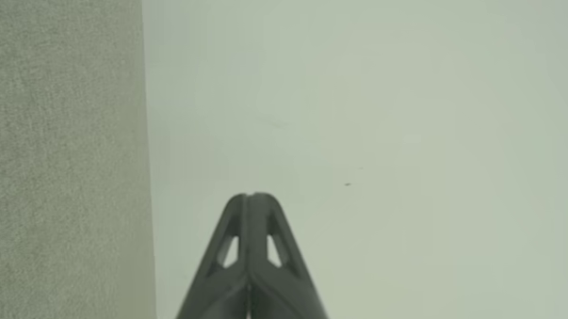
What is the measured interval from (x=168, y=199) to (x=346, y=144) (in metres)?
0.272

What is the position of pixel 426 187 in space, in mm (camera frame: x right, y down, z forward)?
(192, 39, 645)

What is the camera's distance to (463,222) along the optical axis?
0.655m

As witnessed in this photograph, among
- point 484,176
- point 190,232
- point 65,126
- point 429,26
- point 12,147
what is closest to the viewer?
point 12,147

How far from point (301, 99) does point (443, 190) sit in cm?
23.0

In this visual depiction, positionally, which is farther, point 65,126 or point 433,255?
point 433,255

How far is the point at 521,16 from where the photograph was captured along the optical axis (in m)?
0.558

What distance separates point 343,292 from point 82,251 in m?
0.540

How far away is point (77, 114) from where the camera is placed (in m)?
0.216

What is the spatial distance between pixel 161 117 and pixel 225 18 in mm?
159

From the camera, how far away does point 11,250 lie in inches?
6.88

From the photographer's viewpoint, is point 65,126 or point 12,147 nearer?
point 12,147

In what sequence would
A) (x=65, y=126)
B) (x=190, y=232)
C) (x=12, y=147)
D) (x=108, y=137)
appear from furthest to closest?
(x=190, y=232)
(x=108, y=137)
(x=65, y=126)
(x=12, y=147)

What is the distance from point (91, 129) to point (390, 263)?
55.1 cm

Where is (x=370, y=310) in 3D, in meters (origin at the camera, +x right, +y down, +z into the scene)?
(0.132, 0.234, 0.722)

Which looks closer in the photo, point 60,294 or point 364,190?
point 60,294

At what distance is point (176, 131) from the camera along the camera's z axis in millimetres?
628

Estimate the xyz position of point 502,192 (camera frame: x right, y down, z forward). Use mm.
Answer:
(289, 44, 636)

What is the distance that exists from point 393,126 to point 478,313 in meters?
0.320

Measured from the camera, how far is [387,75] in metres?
0.594

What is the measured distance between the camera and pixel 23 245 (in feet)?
0.598

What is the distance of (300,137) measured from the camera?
24.80 inches

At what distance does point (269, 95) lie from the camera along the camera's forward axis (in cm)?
60.7
